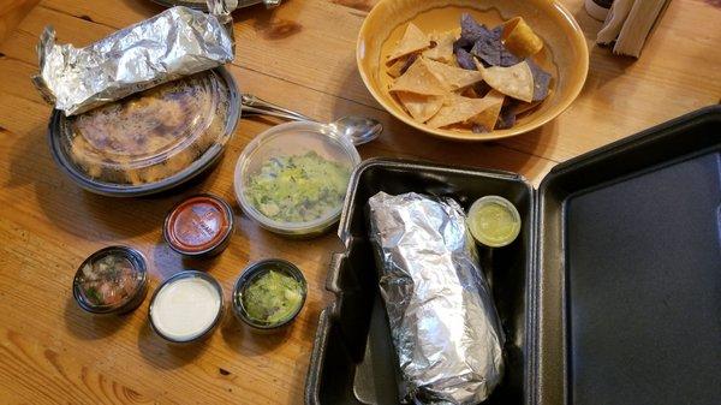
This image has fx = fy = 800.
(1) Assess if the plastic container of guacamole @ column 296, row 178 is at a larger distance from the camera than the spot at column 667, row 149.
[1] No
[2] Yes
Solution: [2] Yes
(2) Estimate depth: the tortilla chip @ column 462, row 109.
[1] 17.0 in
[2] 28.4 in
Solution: [2] 28.4 in
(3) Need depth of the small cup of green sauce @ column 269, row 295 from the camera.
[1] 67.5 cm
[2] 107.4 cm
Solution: [1] 67.5 cm
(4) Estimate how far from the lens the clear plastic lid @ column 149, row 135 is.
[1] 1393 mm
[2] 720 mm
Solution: [2] 720 mm
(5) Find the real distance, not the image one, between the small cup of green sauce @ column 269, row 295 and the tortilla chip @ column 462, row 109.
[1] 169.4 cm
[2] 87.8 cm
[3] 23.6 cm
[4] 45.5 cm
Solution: [3] 23.6 cm
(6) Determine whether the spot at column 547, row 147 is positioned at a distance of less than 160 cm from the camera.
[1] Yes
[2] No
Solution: [1] Yes
